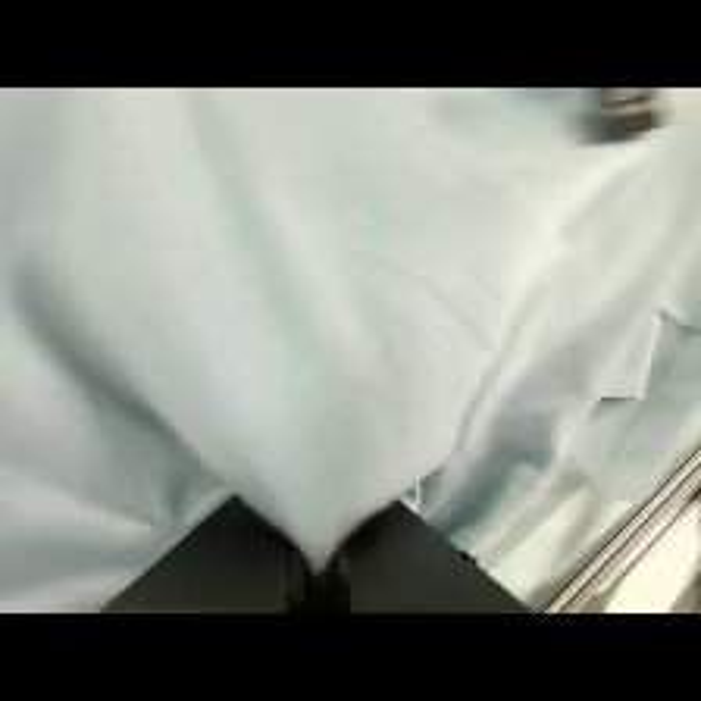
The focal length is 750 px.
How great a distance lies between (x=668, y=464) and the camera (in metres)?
0.499

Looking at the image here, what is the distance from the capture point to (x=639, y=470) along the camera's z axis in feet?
1.558

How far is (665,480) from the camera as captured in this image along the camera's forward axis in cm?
50.3
